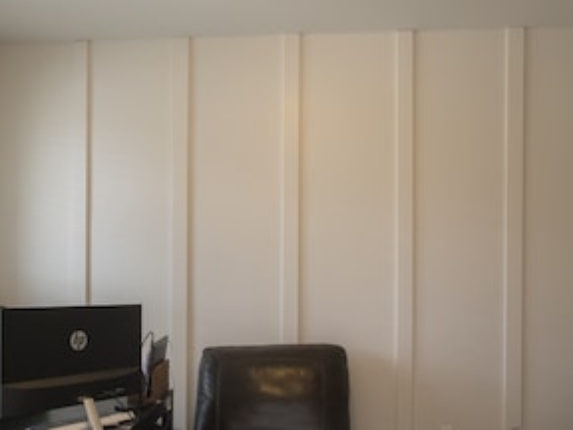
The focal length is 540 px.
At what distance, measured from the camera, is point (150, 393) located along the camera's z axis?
95.8 inches

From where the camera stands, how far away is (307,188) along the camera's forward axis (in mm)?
3255

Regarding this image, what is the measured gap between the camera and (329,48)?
130 inches

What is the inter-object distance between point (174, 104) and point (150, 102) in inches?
6.0

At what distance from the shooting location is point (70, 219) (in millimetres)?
3267

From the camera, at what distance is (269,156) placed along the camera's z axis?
3272mm

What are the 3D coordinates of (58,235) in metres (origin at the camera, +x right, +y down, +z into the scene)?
(-1.42, 0.13, 3.26)

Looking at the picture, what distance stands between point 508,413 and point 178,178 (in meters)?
2.37

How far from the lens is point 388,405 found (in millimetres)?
3130

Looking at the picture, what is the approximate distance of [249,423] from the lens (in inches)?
111

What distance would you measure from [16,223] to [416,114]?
253cm

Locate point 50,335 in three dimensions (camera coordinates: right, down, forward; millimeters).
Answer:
(-976, 498, 2134)

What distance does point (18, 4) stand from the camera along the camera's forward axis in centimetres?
288

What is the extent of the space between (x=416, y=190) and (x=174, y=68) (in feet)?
5.33

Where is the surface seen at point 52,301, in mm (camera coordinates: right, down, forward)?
(-1453, 539, 3218)

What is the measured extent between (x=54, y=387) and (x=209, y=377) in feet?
3.20

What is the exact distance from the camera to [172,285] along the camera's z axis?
3.20 m

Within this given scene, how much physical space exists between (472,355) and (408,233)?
2.61ft
